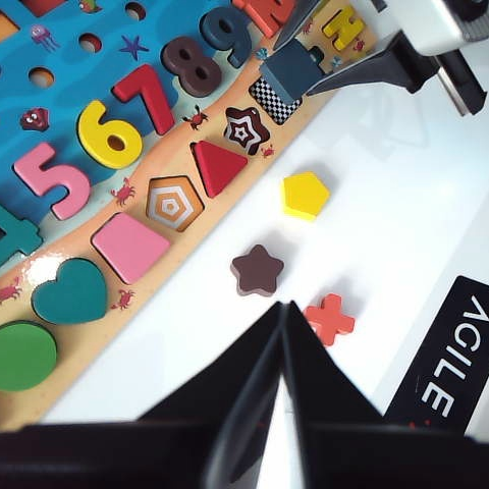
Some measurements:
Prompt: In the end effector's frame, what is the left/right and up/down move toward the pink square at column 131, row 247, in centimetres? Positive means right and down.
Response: [-10.1, 4.0]

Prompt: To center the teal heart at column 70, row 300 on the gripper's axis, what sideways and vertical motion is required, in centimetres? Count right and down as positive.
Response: [-12.6, 5.8]

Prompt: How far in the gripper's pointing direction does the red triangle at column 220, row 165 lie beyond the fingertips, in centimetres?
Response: 17.4

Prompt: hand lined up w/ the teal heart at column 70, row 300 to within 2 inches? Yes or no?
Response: no

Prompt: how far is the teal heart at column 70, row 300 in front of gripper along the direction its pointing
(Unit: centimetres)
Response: 9.0

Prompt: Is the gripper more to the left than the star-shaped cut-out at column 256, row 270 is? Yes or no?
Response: no

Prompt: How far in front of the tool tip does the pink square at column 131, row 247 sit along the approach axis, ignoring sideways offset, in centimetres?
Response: 11.9

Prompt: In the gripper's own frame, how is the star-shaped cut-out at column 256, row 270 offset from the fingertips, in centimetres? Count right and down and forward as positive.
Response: [-3.3, 6.5, 13.9]

